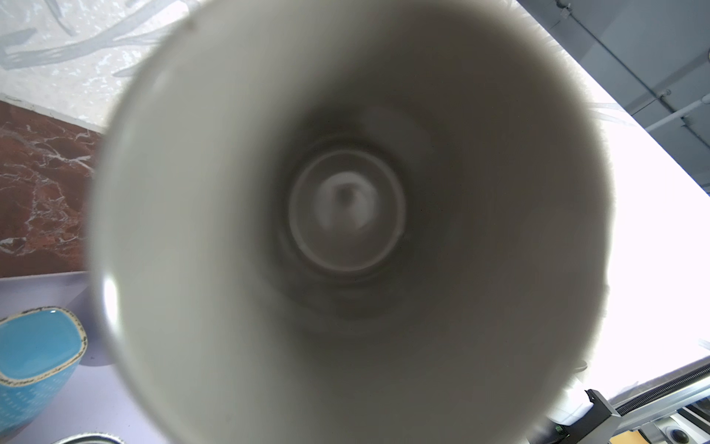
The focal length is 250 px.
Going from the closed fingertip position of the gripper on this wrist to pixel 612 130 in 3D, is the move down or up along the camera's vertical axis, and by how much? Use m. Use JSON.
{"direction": "up", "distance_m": 0.261}

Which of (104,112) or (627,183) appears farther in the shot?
(627,183)

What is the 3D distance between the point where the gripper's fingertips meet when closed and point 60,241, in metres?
0.430

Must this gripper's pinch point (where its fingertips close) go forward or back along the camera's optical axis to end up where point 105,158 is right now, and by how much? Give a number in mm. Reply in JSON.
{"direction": "back", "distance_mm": 53}

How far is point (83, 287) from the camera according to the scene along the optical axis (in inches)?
12.01

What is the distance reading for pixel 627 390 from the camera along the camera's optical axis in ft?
1.908

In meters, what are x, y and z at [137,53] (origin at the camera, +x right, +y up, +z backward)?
(-0.372, 0.269, -0.428)

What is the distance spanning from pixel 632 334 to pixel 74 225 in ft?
3.576

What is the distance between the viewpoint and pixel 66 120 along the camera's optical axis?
0.415 metres

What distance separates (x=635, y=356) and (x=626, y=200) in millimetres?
342

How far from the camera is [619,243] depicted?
60.1cm

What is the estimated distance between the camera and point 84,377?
264 millimetres

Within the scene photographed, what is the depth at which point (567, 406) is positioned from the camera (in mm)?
312

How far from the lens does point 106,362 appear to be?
0.936ft

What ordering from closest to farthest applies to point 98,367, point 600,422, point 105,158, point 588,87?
point 105,158, point 98,367, point 600,422, point 588,87

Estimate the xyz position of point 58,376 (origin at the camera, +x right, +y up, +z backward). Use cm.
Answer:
(-21.9, -10.7, -18.4)

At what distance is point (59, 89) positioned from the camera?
0.403 meters

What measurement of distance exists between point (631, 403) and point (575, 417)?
442mm

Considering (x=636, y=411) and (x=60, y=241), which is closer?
(x=60, y=241)

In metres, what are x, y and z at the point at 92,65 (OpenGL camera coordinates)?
(-0.426, 0.237, -0.405)

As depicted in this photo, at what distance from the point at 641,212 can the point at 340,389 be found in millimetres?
864

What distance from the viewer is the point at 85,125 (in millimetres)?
438

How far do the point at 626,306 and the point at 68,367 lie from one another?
0.958 metres

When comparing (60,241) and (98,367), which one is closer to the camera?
(98,367)

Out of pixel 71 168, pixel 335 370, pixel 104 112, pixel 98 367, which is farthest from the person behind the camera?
pixel 104 112

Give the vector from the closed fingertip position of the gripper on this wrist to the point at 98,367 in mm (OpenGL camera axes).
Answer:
(-285, -102, -184)
